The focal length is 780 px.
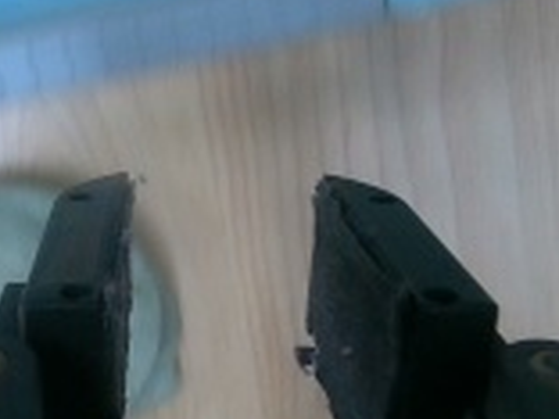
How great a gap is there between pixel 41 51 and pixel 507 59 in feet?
0.483

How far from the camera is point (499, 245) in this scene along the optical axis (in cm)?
24.6

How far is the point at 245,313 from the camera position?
23.5 cm

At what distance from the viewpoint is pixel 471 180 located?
238 mm

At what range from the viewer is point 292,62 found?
0.217 meters

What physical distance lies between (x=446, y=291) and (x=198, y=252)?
0.498 feet

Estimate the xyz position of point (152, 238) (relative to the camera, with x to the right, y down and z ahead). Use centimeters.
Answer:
(-3.7, 0.8, 22.2)

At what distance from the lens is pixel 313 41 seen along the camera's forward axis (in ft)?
0.710

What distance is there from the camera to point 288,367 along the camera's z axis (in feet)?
0.795

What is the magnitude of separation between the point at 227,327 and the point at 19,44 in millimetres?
131

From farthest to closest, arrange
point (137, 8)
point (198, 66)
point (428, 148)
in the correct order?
point (428, 148) > point (198, 66) > point (137, 8)

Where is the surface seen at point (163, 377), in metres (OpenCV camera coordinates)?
(-0.036, 0.051, 0.233)

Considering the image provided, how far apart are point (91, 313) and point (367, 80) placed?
0.530ft

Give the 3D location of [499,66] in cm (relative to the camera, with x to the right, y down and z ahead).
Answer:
(6.0, -4.0, 23.0)

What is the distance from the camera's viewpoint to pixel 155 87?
0.211 m

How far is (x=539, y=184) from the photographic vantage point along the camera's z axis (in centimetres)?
24.3

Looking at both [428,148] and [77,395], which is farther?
[428,148]

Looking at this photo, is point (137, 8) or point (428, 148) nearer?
point (137, 8)

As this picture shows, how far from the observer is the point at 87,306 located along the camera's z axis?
0.073 meters

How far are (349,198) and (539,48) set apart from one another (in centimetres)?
15.3

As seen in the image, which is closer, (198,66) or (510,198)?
(198,66)

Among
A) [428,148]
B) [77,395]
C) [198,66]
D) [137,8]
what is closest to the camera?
[77,395]

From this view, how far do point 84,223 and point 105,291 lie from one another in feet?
0.053
